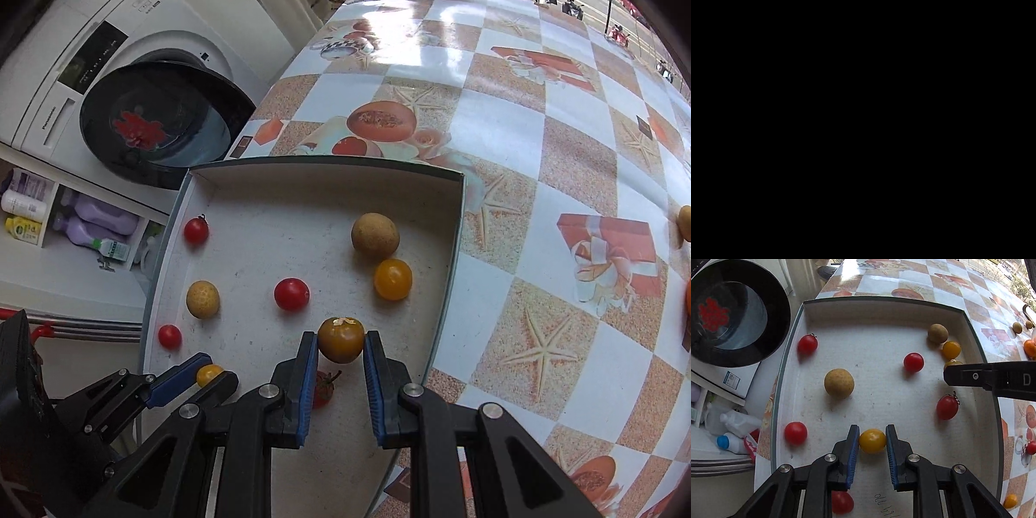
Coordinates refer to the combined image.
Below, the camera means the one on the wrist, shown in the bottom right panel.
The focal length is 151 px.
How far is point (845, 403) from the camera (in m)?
0.140
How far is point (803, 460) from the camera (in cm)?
12.1
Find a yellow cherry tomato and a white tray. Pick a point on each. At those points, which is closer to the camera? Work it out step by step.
Yellow cherry tomato: pixel (872, 440), depth ≈ 11.0 cm
White tray: pixel (884, 319), depth ≈ 17.6 cm
Compare the depths: 11.0 < 17.6
Answer: yellow cherry tomato
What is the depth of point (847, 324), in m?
0.172
